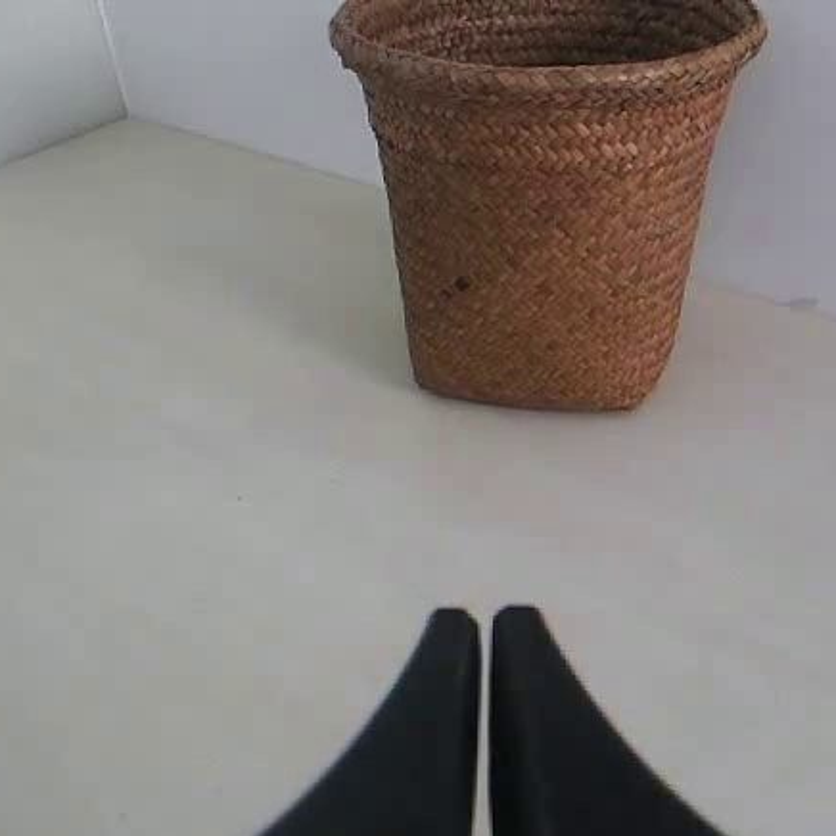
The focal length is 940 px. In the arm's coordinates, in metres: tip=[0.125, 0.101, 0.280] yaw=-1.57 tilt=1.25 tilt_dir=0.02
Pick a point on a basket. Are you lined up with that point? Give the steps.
Basket: pixel (547, 202)
Spot straight below the gripper: below the image
Error right in the image: about 0.025 m
Error up in the image: about 0.419 m
Image right, in the arm's axes = (cos(yaw), sin(yaw)) = (cos(-1.57), sin(-1.57)) = (0.001, -1.000)
Image up, in the arm's axes = (-sin(yaw), cos(yaw)) = (1.000, 0.001)
Move = error right * image right + error up * image up = 0.025 * (0.001, -1.000) + 0.419 * (1.000, 0.001) = (0.419, -0.025) m
Target = tip + move = (0.125, 0.101) + (0.419, -0.025) = (0.544, 0.076) m
Distance to move = sqrt(0.419^2 + (-0.025)^2) = 0.420 m
Lined up (within 0.02 m)? 0.420 >= 0.02, so no
